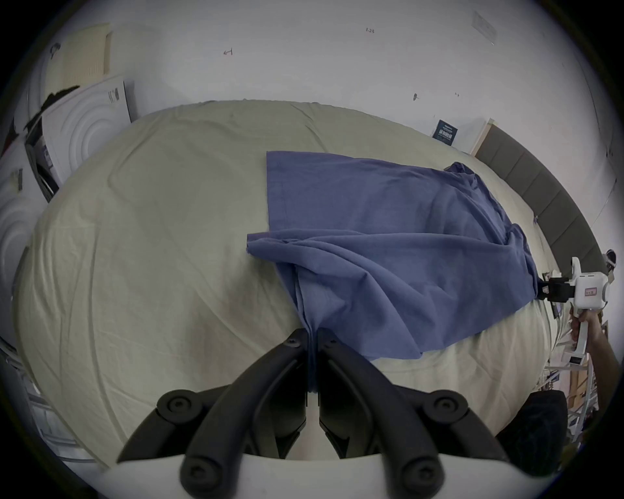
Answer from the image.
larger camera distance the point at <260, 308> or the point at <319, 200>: point at <319, 200>
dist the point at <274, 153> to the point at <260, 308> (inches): 9.8
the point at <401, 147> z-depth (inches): 17.4
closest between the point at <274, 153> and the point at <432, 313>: point at <432, 313>
